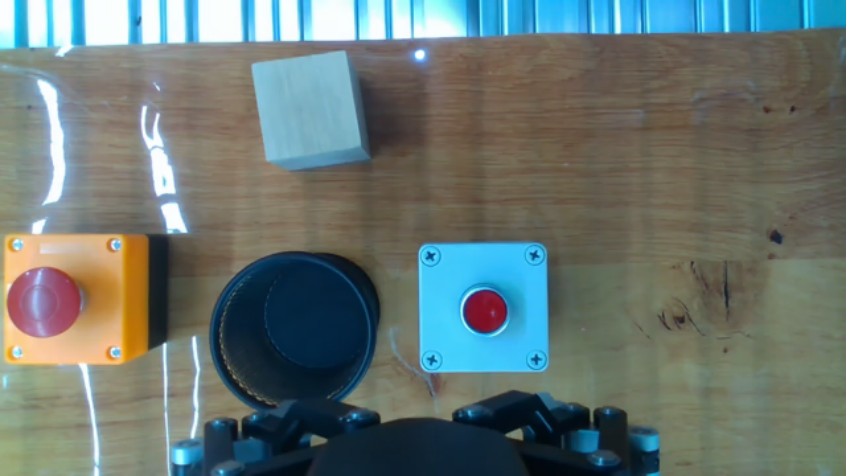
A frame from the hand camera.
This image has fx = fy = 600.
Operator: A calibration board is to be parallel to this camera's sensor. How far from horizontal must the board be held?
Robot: 1°.
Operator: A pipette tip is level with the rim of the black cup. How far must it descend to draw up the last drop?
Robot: 4 in.
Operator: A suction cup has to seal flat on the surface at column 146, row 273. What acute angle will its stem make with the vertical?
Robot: 87°.
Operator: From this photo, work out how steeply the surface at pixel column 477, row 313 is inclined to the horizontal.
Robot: 1°.
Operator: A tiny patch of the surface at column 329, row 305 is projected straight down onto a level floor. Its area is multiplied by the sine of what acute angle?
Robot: 88°.
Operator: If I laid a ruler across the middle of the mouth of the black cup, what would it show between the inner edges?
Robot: 3 in.
